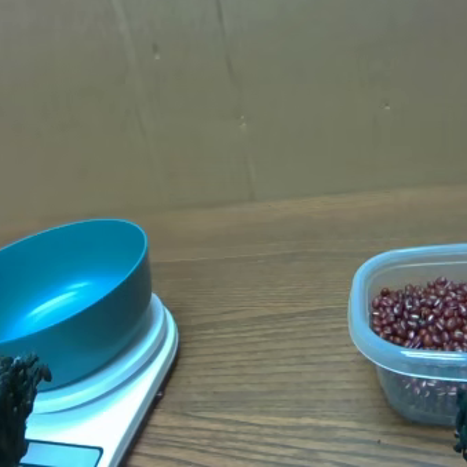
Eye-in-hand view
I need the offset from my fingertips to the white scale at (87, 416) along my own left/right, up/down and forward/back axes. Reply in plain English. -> The white scale at (87, 416) is 117mm left, 183mm down and 150mm forward.
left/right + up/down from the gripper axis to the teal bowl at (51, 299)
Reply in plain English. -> Aligning the claw with the teal bowl at (51, 299) in the end effector's frame takes 189mm left and 169mm down.
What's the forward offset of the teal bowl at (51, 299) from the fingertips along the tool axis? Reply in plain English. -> Approximately 269mm.
